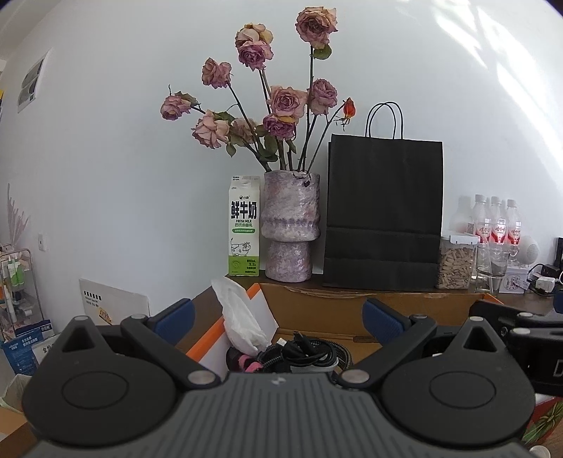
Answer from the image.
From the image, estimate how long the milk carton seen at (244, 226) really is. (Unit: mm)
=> Roughly 236 millimetres.
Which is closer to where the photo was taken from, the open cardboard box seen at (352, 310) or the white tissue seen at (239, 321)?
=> The nearer one is the white tissue.
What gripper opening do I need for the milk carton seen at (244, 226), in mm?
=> Best guess: 71 millimetres.
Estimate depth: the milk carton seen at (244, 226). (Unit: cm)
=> Its depth is about 59.6 centimetres.
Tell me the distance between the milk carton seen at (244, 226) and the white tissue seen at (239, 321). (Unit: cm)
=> It comes to 39.8 centimetres.
